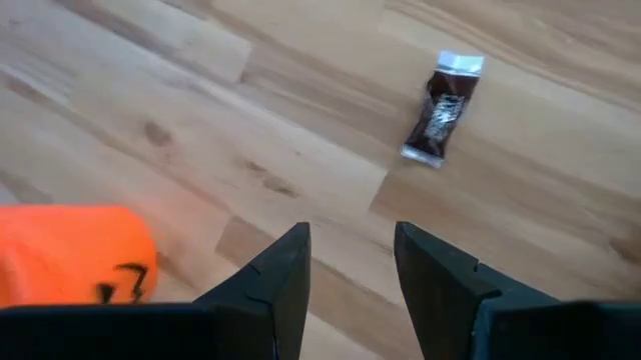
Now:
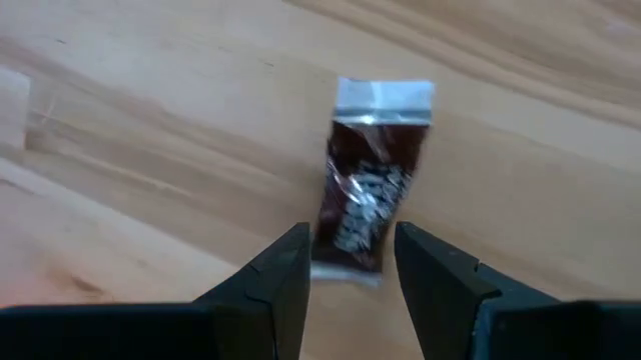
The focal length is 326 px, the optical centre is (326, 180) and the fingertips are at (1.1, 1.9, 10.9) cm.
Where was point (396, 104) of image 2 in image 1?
[463, 66]
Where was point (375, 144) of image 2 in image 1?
[452, 85]
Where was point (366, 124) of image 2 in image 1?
[450, 74]
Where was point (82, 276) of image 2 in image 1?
[256, 161]
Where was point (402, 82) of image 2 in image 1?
[467, 54]
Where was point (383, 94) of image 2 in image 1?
[459, 60]
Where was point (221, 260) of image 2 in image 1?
[354, 153]
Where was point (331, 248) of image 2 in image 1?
[419, 137]
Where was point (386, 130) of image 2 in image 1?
[458, 78]
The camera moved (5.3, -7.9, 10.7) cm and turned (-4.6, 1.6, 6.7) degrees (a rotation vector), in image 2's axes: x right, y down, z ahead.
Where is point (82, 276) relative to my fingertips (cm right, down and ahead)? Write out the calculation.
In image 1: (256, 161)
Lens distortion: small
With the camera's turn undone = (256, 161) rotated by (4.6, -1.6, -6.7) degrees = (243, 143)
Disparity in x = 243 − 82 = 161 px
Pixels from centre = 243 − 326 = -83 px
Depth = (focal length × move right − pixels from centre × move ahead) / disparity = (326 × 5.3 − (-83) × 10.7) / 161 = (1727.8 − (-888.1)) / 161 = 2615.9 / 161 = 16.2 cm
Right of the camera ≈ -12.3 cm
Down from the camera ≈ 4.9 cm
Offset = (right, down, depth) − fingertips = (-12.3, 4.9, 16.2) − (1.1, 1.9, 10.9) = (-13.4, 3.0, 5.3) cm
If I closed now, would that point be between the fingertips? no
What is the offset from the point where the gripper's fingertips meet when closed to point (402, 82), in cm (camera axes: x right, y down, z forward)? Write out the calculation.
In image 1: (467, 54)
Lens distortion: small
With the camera's turn undone = (467, 54) rotated by (4.6, -1.6, -6.7) degrees = (444, 9)
Disparity in y = 9 − 82 = -73 px
Pixels from centre = 9 − 180 = -171 px
Depth = (focal length × move down − pixels from centre × move ahead) / disparity = (326 × (-7.9) − (-171) × 10.7) / (-73) = (-2575.4 − (-1829.7)) / (-73) = -745.7 / (-73) = 10.2 cm
Right of the camera = (x − centre x) × depth / focal length = (402 − 326) × 10.2 / 326 = 2.4 cm
Down from the camera = (y − centre y) × depth / focal length = (82 − 180) × 10.2 / 326 = -3.1 cm
Offset = (right, down, depth) − fingertips = (2.4, -3.1, 10.2) − (1.1, 1.9, 10.9) = (1.3, -5.0, -0.7) cm
If I closed now, would that point be between the fingertips? no
